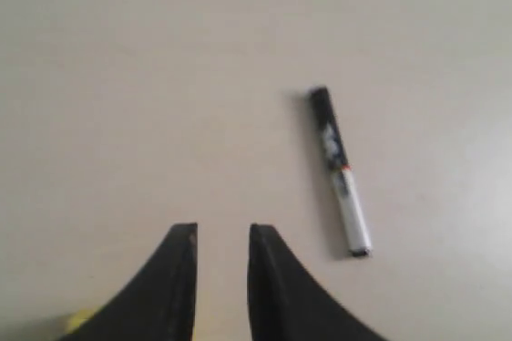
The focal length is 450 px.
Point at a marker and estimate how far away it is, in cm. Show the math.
Pixel: (337, 162)
Edge pixels: (318, 87), (363, 256)
Size in the image = √((363 - 318)² + (256 - 87)²) = 175 px
Real size ≈ 13.9 cm
Depth = focal length × real size / size in the image = 450 × 13.9 / 175 = 35.7 cm
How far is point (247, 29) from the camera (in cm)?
38.9
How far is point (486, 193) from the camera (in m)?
0.390
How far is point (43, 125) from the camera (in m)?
0.319
